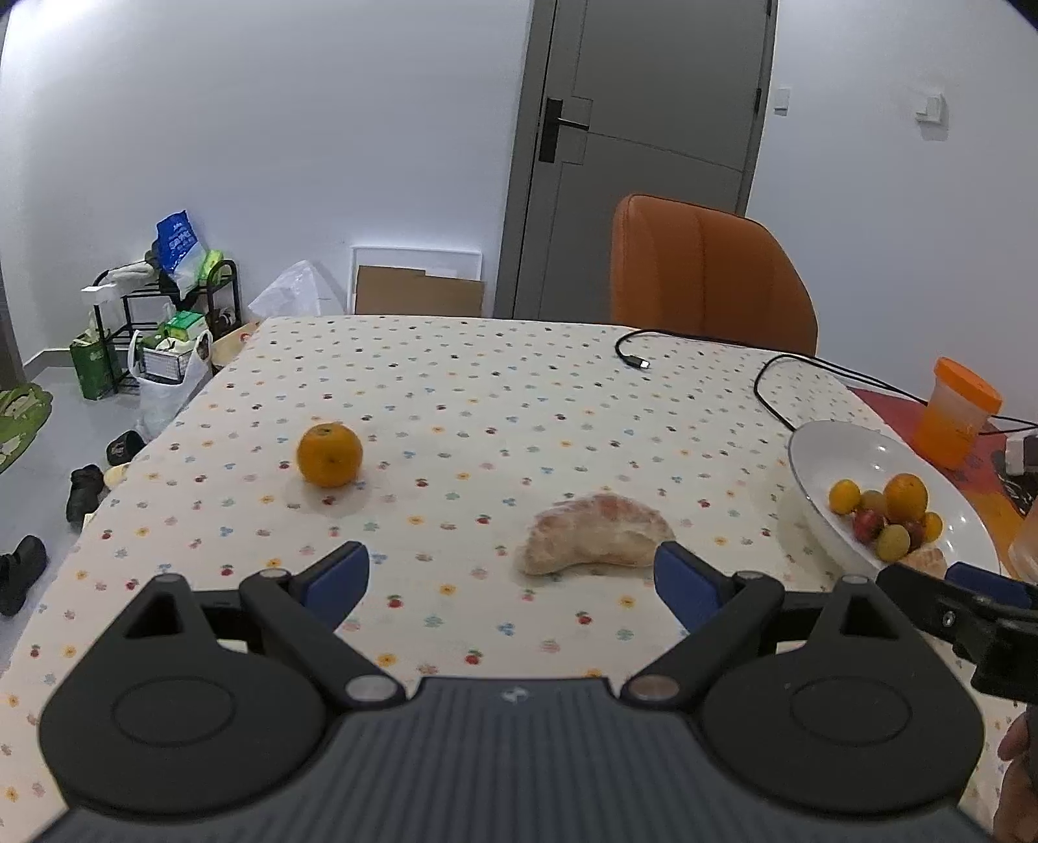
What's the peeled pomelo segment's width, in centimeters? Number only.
3.9
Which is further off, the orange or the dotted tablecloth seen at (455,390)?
dotted tablecloth
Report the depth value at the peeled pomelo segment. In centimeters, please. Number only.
24.6
